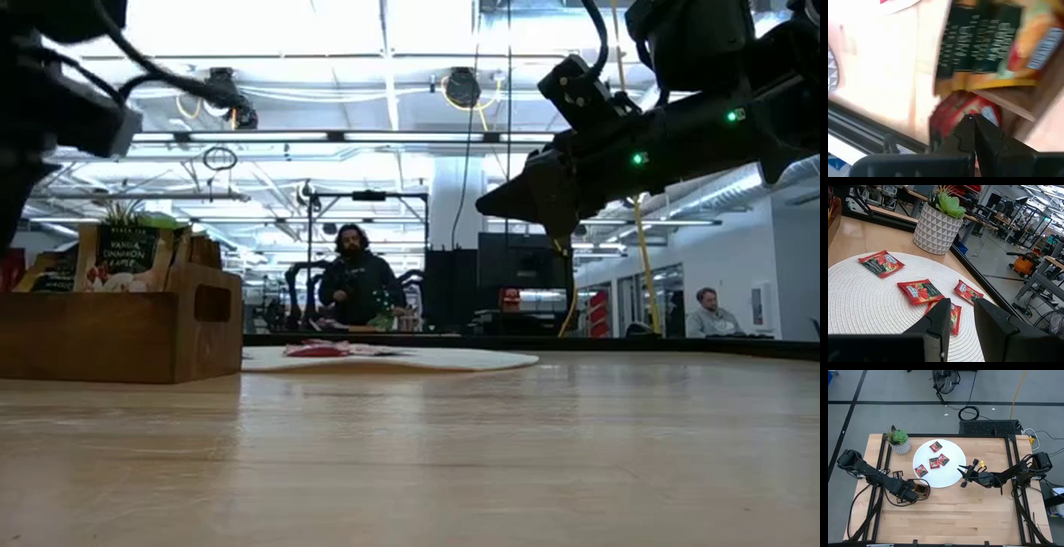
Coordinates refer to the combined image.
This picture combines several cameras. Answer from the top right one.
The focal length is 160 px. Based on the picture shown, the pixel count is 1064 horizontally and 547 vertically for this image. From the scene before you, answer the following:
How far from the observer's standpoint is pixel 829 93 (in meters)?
0.319

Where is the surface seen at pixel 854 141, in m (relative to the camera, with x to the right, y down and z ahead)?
(-0.186, 0.109, 0.333)

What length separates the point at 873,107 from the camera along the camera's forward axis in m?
0.274

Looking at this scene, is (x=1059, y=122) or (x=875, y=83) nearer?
(x=1059, y=122)

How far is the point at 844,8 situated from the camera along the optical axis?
0.681 feet

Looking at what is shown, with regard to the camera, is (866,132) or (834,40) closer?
(834,40)

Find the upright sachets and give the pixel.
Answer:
(985, 44)

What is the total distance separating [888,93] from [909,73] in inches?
2.40

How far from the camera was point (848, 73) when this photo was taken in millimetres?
264

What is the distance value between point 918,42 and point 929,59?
0.022 metres

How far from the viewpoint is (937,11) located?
0.508ft

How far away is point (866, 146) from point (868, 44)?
20.3 centimetres

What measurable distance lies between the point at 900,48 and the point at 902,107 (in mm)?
88

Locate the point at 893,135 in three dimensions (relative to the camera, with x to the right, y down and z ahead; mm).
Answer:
(-86, 77, 266)

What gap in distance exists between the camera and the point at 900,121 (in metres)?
0.258

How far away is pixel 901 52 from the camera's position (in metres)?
0.197

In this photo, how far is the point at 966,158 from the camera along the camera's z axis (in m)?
0.035

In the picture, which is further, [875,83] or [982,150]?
[875,83]
